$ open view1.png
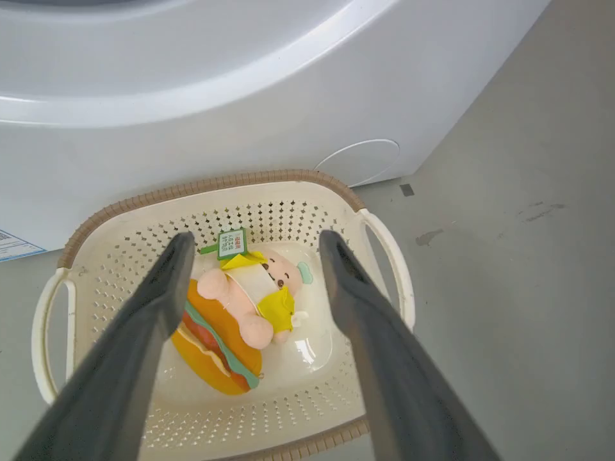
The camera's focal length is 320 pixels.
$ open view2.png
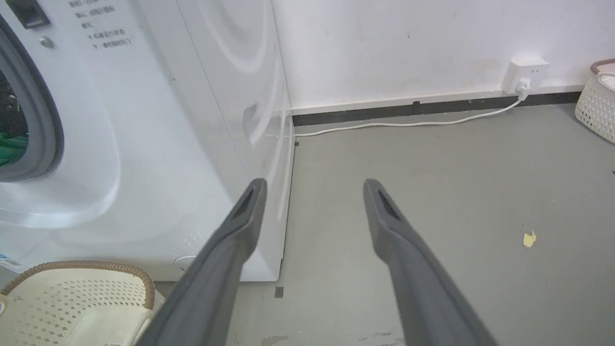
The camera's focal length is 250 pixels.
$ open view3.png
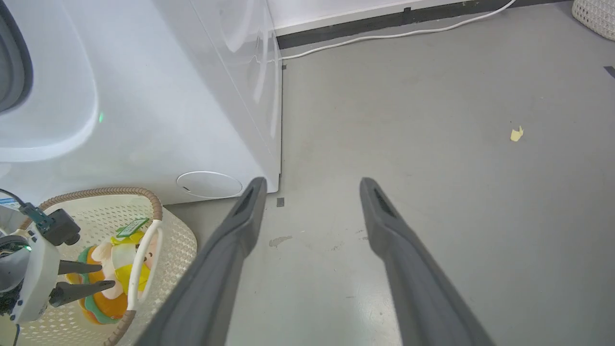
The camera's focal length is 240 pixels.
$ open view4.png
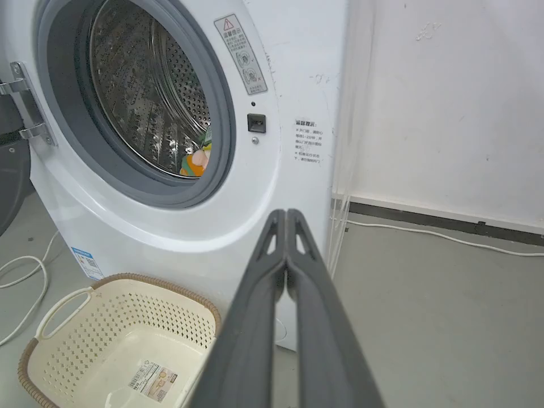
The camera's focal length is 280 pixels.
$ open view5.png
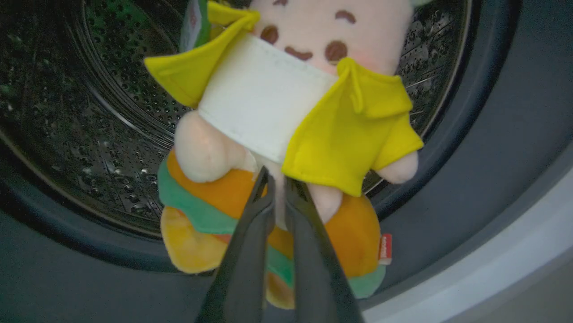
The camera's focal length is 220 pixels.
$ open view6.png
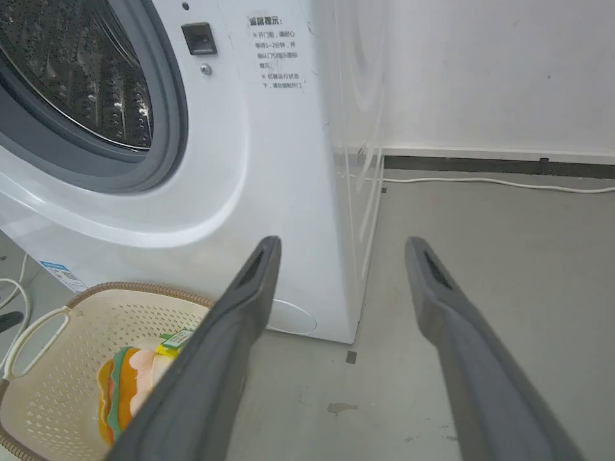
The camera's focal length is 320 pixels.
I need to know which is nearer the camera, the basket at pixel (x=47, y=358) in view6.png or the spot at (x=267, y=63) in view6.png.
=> the spot at (x=267, y=63) in view6.png
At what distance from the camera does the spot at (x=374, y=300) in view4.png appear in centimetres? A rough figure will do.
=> 68cm
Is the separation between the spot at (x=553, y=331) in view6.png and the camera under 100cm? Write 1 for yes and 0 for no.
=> 1
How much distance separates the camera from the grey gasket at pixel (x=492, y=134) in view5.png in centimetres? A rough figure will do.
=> 12cm
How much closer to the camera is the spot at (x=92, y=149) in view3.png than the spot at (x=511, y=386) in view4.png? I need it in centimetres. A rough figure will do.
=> 17cm
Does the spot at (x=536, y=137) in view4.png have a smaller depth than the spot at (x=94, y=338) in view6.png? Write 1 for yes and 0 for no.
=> 0
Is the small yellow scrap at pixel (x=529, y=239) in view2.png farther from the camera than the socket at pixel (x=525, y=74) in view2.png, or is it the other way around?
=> the socket
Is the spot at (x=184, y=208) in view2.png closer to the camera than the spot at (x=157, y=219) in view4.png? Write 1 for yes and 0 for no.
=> 1
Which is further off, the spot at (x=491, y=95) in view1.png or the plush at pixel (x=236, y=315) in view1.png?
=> the spot at (x=491, y=95) in view1.png
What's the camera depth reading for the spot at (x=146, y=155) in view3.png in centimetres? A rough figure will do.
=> 34cm
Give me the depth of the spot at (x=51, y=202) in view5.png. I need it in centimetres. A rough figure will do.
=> 15cm
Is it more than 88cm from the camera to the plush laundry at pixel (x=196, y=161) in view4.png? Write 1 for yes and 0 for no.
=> 0
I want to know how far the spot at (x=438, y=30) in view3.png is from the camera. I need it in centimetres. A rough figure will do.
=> 66cm
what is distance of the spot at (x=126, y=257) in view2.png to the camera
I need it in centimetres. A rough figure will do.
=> 40cm
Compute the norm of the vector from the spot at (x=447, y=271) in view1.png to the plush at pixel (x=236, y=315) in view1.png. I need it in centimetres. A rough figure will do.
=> 30cm
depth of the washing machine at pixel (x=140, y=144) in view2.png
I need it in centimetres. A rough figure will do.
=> 22cm
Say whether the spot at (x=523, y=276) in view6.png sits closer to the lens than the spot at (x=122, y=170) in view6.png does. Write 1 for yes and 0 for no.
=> 0
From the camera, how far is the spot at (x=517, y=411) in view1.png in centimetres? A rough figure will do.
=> 40cm
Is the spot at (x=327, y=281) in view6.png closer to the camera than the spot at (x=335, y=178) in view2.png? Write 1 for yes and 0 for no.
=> 1
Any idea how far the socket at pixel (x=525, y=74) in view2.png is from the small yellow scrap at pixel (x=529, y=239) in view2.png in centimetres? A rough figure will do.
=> 49cm
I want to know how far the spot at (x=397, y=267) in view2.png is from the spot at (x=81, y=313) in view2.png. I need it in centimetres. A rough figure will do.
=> 67cm
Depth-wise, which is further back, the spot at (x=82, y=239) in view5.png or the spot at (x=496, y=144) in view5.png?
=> the spot at (x=82, y=239) in view5.png
